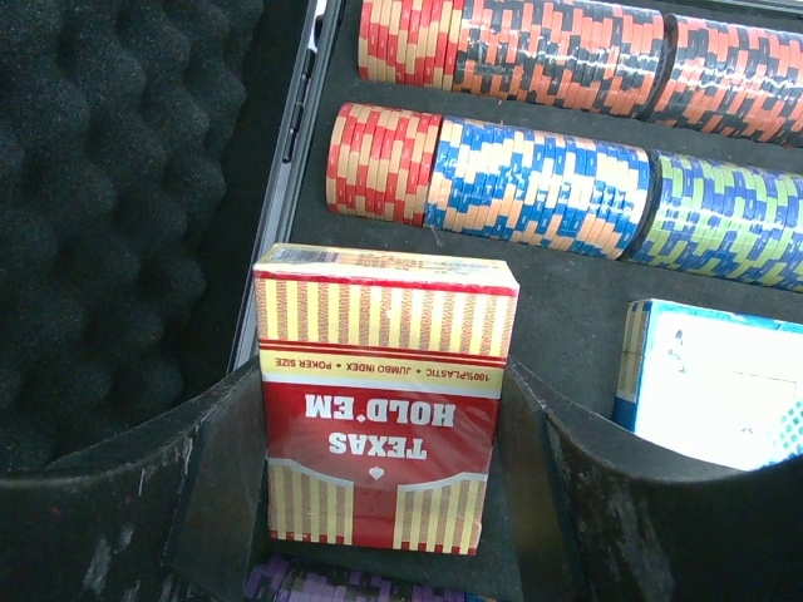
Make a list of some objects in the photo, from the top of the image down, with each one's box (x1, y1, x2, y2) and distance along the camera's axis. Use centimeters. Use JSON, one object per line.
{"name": "black foam-lined case", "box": [257, 0, 803, 601], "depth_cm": 16.6}
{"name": "black foam-lined case", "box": [0, 0, 263, 472], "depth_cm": 13.0}
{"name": "poker chip", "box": [645, 14, 803, 145], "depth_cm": 16.1}
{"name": "poker chip", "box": [326, 103, 442, 226], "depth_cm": 15.8}
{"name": "poker chip", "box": [627, 150, 803, 291], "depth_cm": 15.3}

